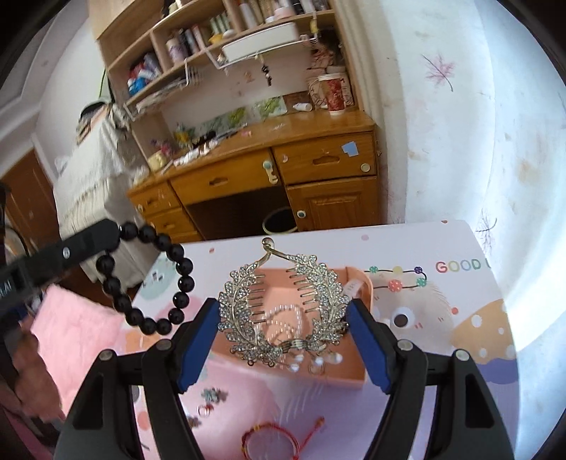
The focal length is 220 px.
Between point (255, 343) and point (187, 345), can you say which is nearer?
point (187, 345)

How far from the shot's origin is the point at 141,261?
1121 mm

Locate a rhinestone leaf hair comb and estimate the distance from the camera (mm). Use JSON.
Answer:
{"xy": [243, 311], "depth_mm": 120}

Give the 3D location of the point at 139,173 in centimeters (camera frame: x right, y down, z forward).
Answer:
(-73.4, -36.0, 88.4)

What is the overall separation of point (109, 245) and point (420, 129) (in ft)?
1.341

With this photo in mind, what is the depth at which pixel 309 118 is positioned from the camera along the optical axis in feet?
2.500

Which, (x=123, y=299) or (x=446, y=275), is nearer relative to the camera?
(x=123, y=299)

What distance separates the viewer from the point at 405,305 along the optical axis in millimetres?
231

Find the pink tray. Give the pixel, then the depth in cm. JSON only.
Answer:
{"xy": [357, 368], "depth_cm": 19.4}

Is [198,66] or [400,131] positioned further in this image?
[198,66]

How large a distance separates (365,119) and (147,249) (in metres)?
1.320

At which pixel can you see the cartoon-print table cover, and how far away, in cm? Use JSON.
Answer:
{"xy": [442, 318], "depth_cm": 19.9}

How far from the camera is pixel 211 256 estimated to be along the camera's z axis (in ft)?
1.349

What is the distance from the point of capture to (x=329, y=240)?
0.351 m

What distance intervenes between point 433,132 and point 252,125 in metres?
0.953

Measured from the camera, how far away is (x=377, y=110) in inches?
20.57

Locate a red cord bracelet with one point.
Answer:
[268, 439]

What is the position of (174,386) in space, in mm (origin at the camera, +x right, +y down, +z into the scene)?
(-38, 49, 56)

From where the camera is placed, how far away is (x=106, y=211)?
0.892 m

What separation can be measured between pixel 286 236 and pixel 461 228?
31.9 cm

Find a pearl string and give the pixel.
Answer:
[287, 308]

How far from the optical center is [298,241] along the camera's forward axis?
14.63 inches
